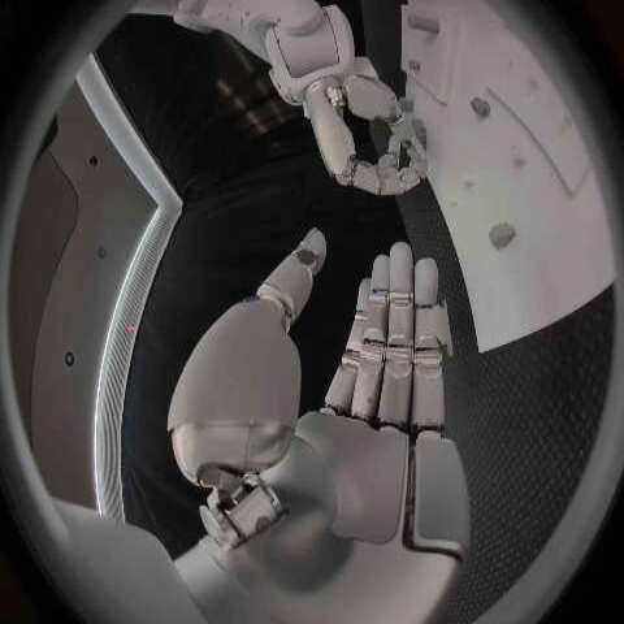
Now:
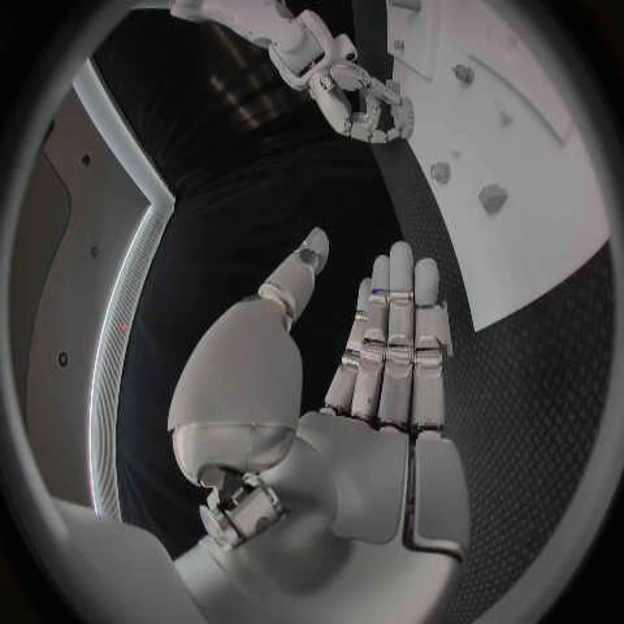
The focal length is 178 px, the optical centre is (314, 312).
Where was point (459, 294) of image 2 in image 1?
[466, 316]
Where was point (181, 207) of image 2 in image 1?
[188, 210]
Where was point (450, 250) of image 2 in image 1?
[458, 273]
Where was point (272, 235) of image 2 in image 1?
[280, 242]
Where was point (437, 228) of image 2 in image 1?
[446, 250]
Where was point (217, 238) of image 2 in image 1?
[225, 243]
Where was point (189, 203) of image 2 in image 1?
[196, 206]
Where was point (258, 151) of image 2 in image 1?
[265, 156]
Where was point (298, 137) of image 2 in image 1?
[306, 143]
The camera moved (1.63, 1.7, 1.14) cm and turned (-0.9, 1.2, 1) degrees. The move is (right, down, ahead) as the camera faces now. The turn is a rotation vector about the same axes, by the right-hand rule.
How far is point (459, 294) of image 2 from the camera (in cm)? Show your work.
Match in image 1: (466, 316)
Lens distortion: too large to triangulate
Estimated depth: about 18.9 cm
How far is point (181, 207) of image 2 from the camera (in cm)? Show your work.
Match in image 1: (188, 210)
Lens distortion: too large to triangulate
Estimated depth: about 146.0 cm
